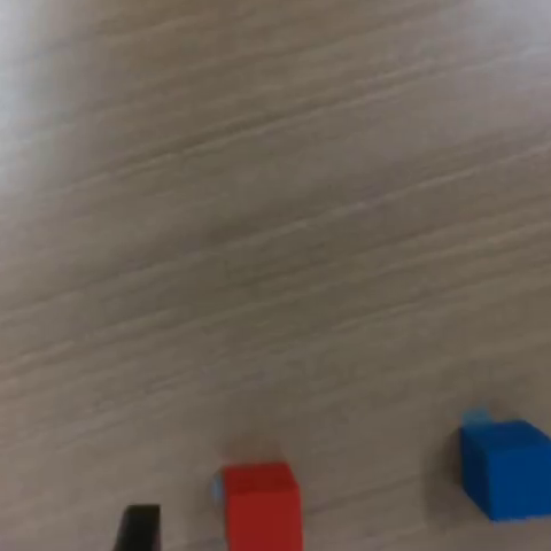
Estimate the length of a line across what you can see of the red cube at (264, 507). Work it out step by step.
True size ~ 2.5 cm
Edge pixels: (226, 510), (300, 506)
Apparent size = sqrt((300 - 226)**2 + (510 - 506)**2) = 74 px
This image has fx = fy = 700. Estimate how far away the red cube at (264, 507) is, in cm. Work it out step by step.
Depth = focal length * true size / apparent size = 700 * 2.5 / 74 = 23.6 cm
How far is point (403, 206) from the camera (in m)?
0.258
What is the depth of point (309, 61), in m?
0.252
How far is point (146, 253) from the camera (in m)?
0.256
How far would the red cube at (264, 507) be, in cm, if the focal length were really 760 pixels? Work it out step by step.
Depth = focal length * true size / apparent size = 760 * 2.5 / 74 = 25.7 cm
